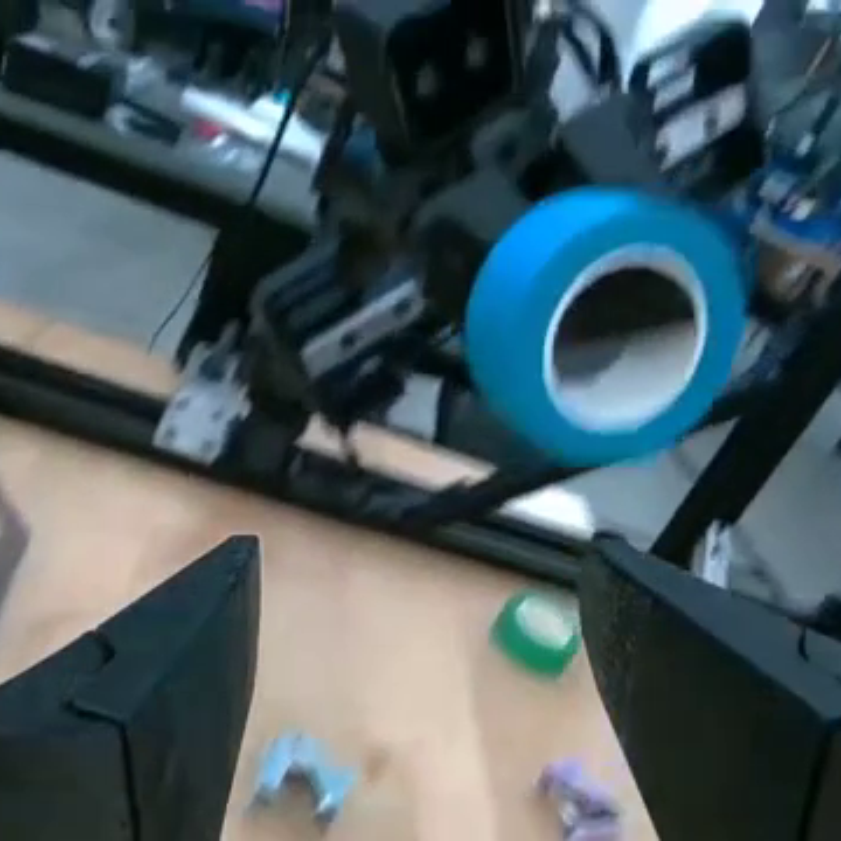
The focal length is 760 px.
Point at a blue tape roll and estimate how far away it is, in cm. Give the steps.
Pixel: (596, 230)
Edge pixels: (561, 460), (643, 197)
Span in pixels = sqrt((643 - 561)**2 + (460 - 197)**2) = 275 px
True span ~ 6.1 cm
Depth = focal length * true span / span in pixels = 760 * 6.1 / 275 = 16.9 cm
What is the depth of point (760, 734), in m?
0.07
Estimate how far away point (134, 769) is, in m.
0.06
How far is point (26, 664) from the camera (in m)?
0.39
